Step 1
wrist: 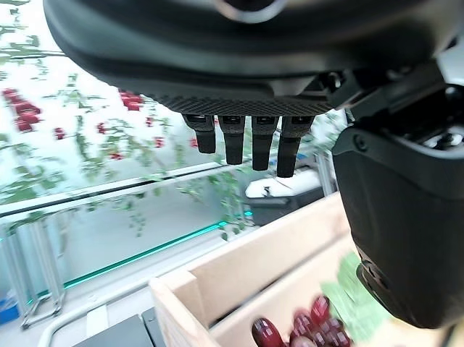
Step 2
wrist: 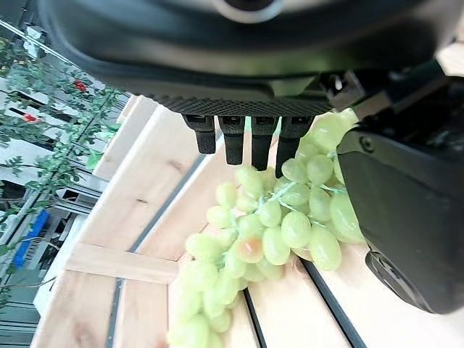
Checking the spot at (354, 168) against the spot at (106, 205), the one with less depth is the spot at (354, 168).
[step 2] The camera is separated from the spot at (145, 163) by twenty-six centimetres.
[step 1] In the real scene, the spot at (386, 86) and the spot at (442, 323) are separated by nine centimetres, point to point.
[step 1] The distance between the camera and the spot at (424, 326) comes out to nine centimetres.
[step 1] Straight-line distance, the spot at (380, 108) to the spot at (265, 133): nine centimetres.
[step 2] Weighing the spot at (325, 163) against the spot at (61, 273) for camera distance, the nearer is the spot at (325, 163).
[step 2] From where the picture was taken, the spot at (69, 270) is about twenty-five centimetres away.
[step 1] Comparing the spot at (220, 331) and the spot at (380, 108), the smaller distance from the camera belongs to the spot at (380, 108).
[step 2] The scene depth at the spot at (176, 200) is twenty-eight centimetres.
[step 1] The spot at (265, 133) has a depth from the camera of fifteen centimetres.
